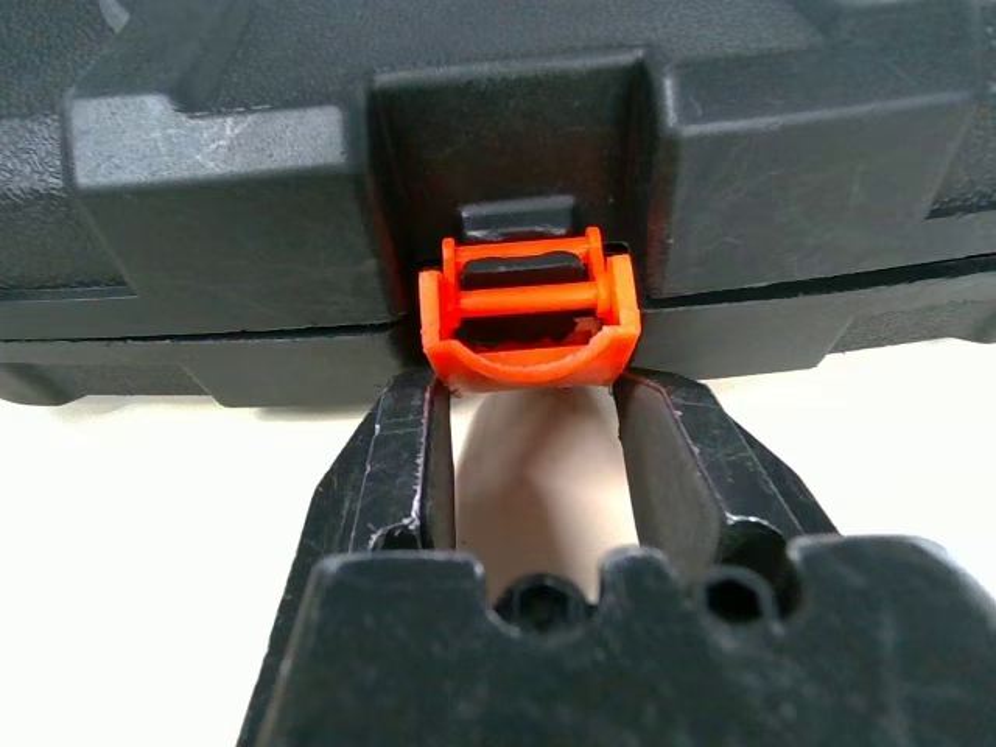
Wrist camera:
Distance (the black tool case at column 237, row 178, the red-orange latch at column 589, row 350) ... 0.045 meters
measured depth of the black tool case ... 0.065 meters
grip width for the red-orange latch ... 0.027 meters
